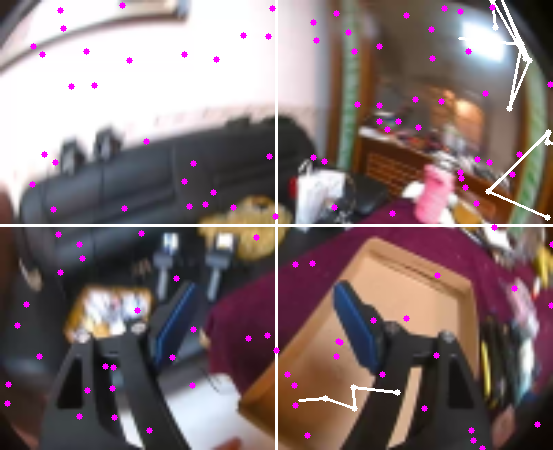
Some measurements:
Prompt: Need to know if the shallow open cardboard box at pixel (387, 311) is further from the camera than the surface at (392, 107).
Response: No.

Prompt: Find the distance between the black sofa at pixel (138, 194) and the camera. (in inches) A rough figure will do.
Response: 31 in.

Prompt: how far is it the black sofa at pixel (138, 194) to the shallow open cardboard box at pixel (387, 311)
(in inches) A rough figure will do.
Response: 37 in.

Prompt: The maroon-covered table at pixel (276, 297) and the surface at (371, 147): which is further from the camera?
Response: The surface at (371, 147).

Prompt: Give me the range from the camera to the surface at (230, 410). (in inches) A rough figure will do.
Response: 22 in.

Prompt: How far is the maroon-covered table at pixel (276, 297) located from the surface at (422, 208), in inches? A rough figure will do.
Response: 17 in.

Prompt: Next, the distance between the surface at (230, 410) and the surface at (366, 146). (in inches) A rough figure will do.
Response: 67 in.

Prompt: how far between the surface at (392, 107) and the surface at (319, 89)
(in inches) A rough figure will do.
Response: 27 in.

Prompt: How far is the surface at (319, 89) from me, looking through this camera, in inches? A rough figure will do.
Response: 62 in.

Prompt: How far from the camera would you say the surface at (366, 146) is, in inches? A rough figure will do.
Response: 53 in.

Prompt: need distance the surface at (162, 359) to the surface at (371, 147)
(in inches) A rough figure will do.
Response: 62 in.

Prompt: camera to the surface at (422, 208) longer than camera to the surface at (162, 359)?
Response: Yes.

